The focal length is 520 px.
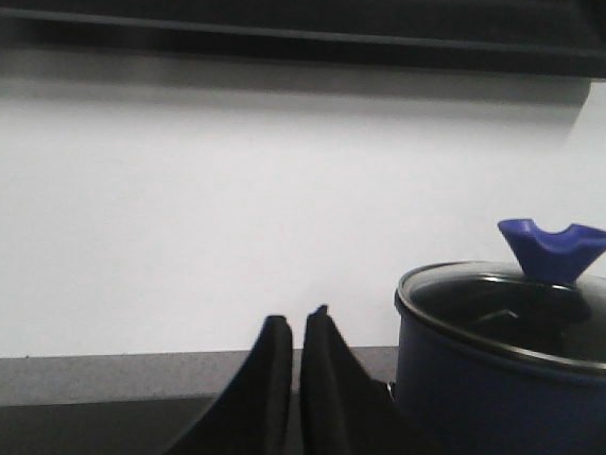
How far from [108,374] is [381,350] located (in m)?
0.277

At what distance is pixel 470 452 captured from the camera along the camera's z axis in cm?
26.9

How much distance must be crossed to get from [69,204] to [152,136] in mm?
101

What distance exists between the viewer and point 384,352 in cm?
56.6

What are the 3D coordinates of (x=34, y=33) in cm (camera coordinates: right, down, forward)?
(-20.7, -14.9, 39.9)

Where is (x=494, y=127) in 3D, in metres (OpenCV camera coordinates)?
(0.204, -0.107, 0.559)

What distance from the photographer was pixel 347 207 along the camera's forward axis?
0.551 meters

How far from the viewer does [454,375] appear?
0.881ft

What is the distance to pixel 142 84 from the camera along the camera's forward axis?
48.4cm

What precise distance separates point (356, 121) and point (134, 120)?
0.714 feet

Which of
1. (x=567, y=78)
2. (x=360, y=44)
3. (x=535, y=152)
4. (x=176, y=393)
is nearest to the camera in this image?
(x=360, y=44)

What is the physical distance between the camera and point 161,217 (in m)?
0.517

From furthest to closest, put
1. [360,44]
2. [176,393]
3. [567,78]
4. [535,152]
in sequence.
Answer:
1. [535,152]
2. [567,78]
3. [176,393]
4. [360,44]

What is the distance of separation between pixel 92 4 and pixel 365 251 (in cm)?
34.7

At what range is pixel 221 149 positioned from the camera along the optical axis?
512 mm

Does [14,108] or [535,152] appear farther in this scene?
[535,152]

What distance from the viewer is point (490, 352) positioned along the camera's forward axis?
0.248 metres

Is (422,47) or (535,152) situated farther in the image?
(535,152)

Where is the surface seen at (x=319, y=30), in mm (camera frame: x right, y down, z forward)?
(15, -168, 441)

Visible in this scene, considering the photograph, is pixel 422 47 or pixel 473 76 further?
pixel 473 76

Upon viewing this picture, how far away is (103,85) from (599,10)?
47.5 cm

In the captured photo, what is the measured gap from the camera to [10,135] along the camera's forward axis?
47.5 cm

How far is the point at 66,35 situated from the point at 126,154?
0.124 meters
